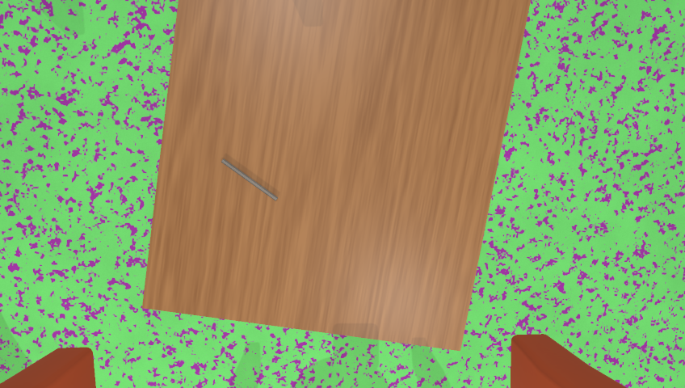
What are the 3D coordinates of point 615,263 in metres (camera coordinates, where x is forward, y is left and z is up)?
(0.344, -0.214, -0.054)

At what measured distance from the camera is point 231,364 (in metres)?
0.338

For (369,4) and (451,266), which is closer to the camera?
(369,4)

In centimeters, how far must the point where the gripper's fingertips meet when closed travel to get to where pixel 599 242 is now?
31.1

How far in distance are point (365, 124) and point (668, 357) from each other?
310mm

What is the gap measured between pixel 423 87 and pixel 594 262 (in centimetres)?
19.1

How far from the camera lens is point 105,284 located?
32.7cm

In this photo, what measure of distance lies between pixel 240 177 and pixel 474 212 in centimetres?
17.7

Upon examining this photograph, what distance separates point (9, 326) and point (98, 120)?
16.9 cm

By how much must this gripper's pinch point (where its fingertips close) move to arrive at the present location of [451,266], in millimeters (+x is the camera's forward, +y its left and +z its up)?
(225, -93, -10)

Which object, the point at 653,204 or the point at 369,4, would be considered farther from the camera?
the point at 653,204

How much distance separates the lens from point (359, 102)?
319 millimetres

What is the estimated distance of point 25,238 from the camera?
1.049ft

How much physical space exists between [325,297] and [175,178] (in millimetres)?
142

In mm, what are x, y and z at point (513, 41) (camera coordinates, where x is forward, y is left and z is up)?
(320, -124, 111)

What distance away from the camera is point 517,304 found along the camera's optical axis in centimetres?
34.4

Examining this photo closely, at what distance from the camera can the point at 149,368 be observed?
336 mm

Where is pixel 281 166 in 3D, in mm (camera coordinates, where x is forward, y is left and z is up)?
(322, 45, 20)

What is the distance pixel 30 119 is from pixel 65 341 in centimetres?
16.5

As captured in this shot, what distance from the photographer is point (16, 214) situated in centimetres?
31.8

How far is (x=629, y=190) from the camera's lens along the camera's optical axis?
33.8cm

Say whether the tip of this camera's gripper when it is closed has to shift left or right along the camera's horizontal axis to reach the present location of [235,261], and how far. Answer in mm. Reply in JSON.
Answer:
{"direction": "left", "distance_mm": 70}

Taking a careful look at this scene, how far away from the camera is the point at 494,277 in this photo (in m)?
0.341

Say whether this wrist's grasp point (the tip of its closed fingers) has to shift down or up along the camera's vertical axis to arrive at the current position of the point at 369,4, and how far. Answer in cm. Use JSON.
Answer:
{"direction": "up", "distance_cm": 17.9}
